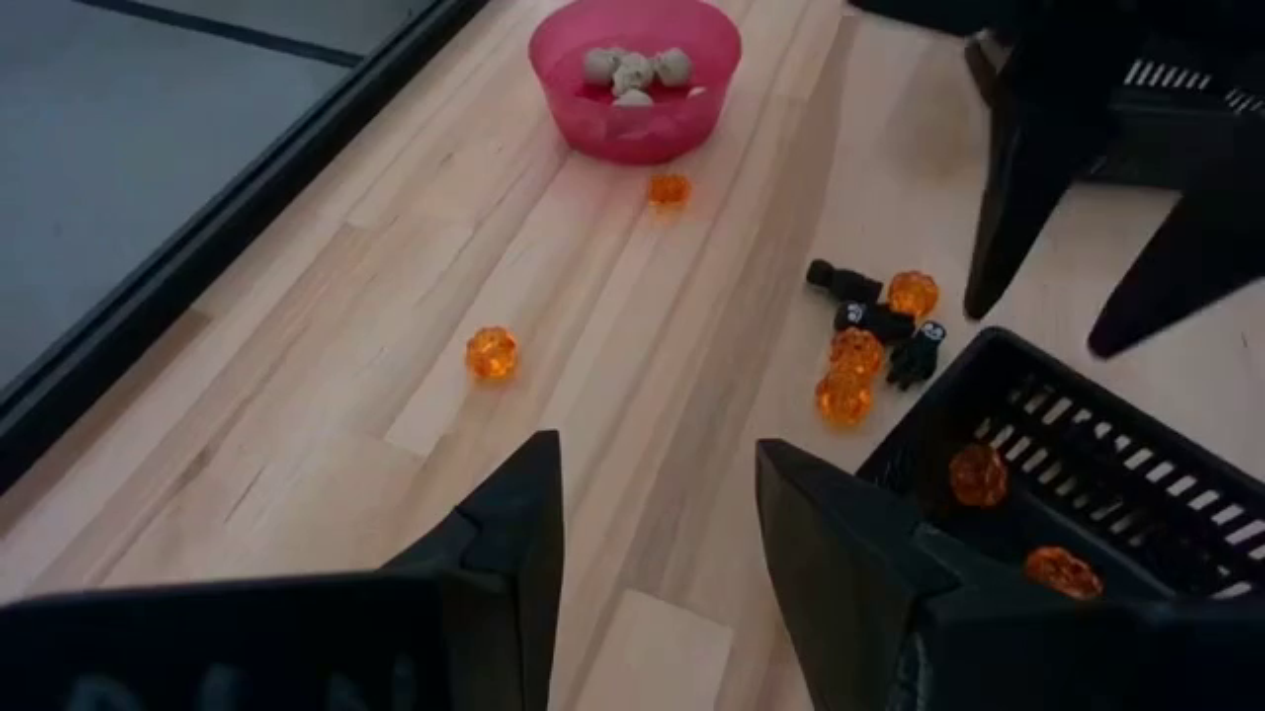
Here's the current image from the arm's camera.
1. I'm curious how wide the orange bead at [495, 346] is. Tell me briefly.
0.021 metres
2. Which is closer to where the photo was taken from, the orange bead at [495, 346] or the pink bowl? Tell me briefly.
Should be the orange bead.
3. Between the orange bead at [495, 346] and the pink bowl at [639, 137], how far is it? Answer in a sentence.
I get 0.145 metres.
